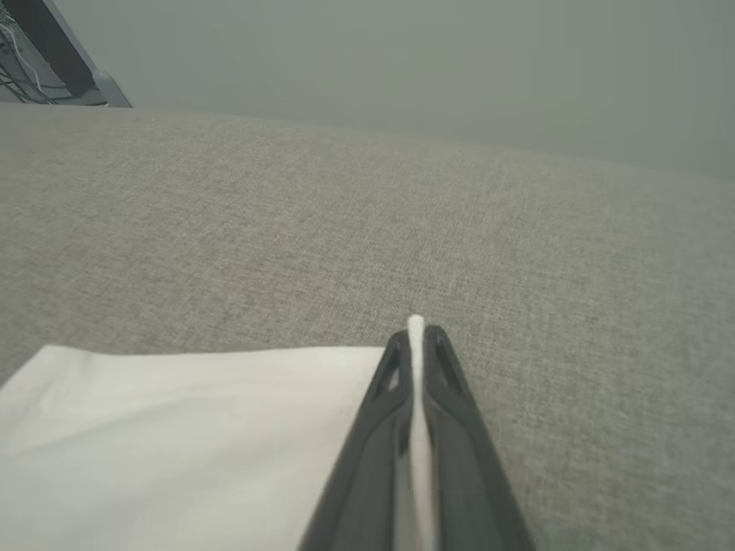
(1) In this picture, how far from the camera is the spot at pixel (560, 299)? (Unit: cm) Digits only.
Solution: 9.6
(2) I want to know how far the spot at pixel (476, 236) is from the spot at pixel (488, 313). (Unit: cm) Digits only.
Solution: 3.0
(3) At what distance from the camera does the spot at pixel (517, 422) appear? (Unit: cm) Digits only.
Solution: 7.7
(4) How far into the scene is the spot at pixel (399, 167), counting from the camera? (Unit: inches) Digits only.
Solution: 6.0
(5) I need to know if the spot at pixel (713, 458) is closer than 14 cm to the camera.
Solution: yes
